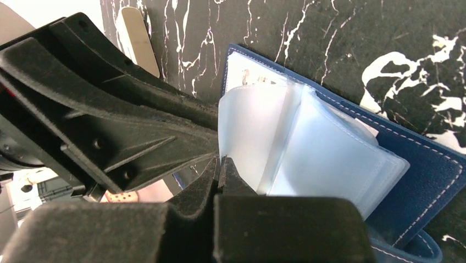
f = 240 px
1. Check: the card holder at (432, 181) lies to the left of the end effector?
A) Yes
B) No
B
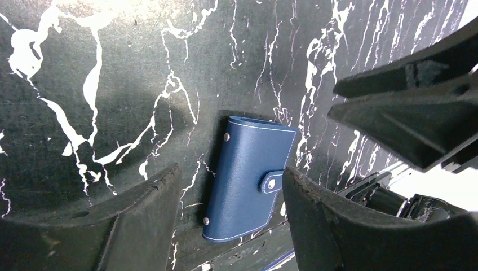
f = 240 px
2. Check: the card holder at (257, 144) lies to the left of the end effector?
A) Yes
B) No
B
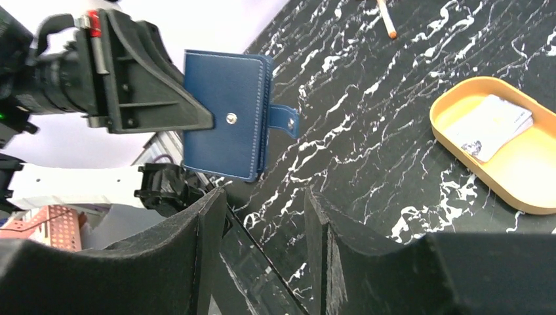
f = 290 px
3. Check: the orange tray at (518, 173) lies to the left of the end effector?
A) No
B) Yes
A
